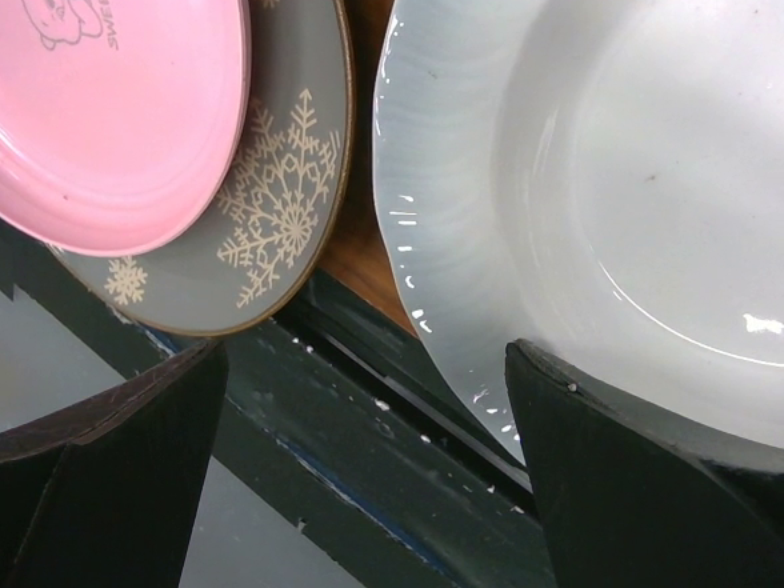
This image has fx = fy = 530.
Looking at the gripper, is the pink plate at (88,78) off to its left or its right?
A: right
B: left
B
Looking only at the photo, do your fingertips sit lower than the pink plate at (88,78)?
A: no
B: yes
B
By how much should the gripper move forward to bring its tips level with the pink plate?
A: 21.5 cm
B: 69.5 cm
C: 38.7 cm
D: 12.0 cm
D
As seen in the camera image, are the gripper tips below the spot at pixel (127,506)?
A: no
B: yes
A
